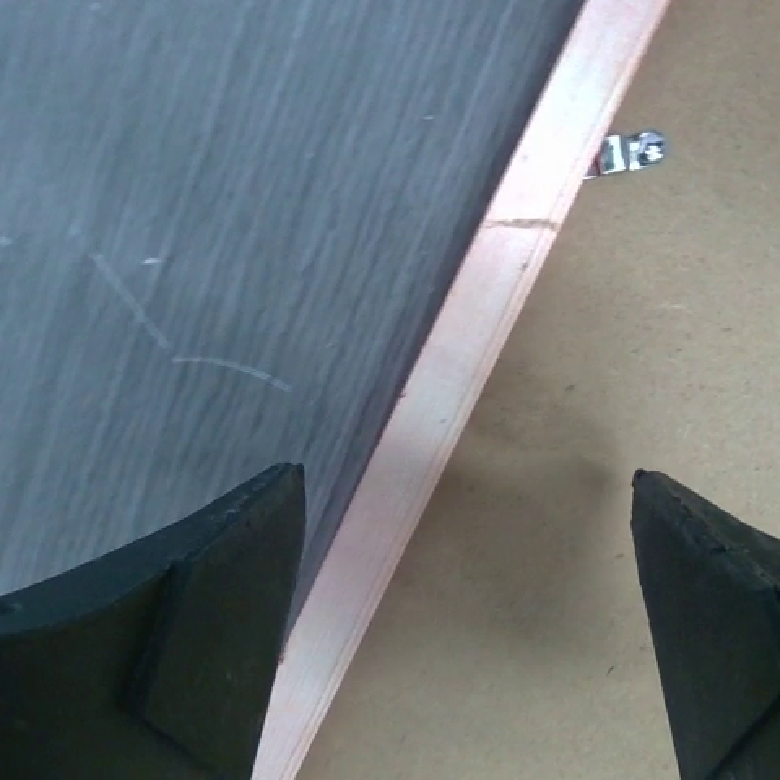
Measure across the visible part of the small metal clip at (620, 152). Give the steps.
Physical size ≈ 1.6 cm
Opposite edges: (595, 158), (665, 144)
Apparent size = √((665 − 595)² + (158 − 144)²) = 71 px
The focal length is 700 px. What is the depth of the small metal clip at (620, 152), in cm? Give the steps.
Distance from the camera = focal length × physical size ÷ apparent size = 700 × 1.6 ÷ 71 = 15.8 cm
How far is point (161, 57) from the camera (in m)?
0.158
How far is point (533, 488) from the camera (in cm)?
16.6
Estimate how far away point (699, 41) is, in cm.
14.9
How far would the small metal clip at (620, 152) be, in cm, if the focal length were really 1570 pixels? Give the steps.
Distance from the camera = focal length × physical size ÷ apparent size = 1570 × 1.6 ÷ 71 = 35.4 cm
